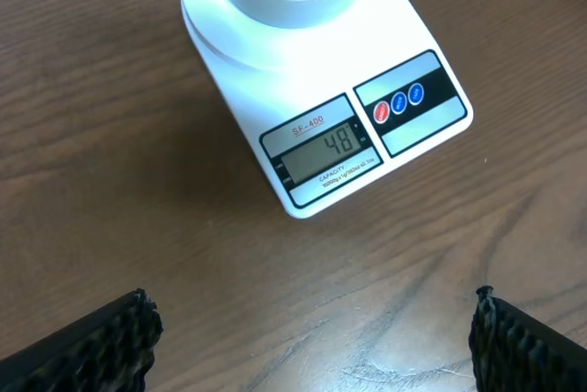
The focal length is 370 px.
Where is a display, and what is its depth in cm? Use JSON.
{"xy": [336, 145], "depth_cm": 24.9}
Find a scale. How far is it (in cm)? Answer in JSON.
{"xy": [341, 90], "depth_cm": 25.2}
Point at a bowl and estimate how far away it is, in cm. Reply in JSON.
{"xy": [281, 11], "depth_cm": 20.8}
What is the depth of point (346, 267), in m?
0.252
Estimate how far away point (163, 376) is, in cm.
23.2
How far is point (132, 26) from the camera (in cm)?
27.4
